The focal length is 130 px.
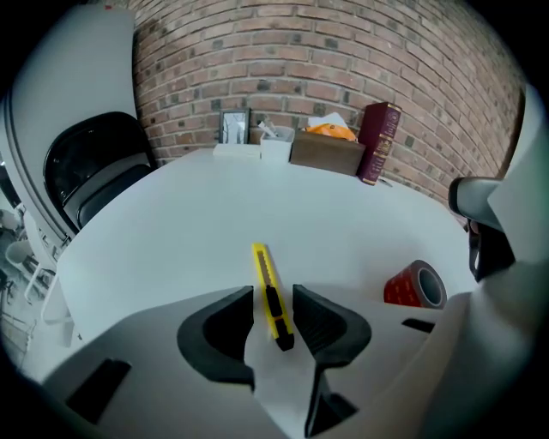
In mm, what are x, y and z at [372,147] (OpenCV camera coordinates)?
(264, -198, 271)

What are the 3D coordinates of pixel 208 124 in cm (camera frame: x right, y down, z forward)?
(-26.3, -38.2, 41.3)

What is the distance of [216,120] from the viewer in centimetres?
40.1

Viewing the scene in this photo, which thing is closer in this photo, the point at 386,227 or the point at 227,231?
the point at 227,231

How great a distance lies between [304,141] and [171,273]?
390 mm

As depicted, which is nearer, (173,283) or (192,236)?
(173,283)

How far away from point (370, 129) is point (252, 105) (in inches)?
15.17

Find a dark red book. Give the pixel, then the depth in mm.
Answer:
[377, 141], 248 mm

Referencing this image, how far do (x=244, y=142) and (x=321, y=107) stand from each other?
292 millimetres

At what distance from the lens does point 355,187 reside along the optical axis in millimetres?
299

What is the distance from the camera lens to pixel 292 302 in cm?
11.1

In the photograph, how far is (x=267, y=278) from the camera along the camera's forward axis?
4.83 inches

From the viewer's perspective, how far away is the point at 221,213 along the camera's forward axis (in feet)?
0.622

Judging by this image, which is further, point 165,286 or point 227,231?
point 227,231

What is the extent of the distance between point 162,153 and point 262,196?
0.704m

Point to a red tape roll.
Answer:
(416, 285)

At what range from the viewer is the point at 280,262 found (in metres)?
0.139

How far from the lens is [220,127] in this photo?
1.302ft

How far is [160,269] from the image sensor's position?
11.5 centimetres
